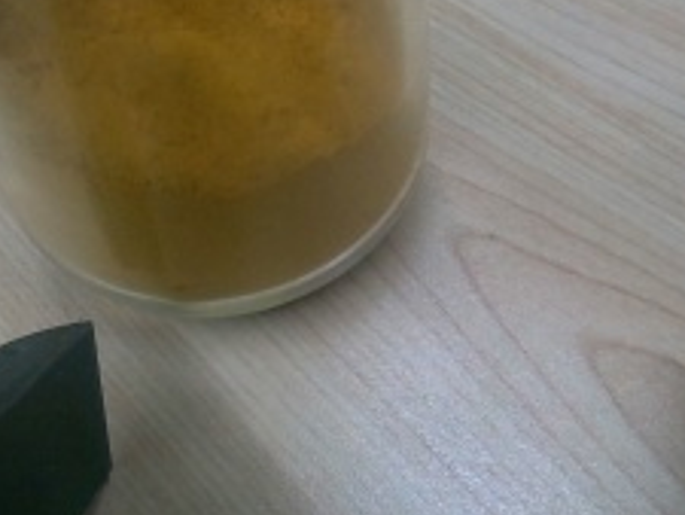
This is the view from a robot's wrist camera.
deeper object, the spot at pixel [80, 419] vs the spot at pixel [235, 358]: the spot at pixel [235, 358]
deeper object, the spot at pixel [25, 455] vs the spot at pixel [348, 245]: the spot at pixel [348, 245]
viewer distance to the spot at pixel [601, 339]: 0.120 m
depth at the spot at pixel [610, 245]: 0.128 m
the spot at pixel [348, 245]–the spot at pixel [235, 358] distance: 0.030 m
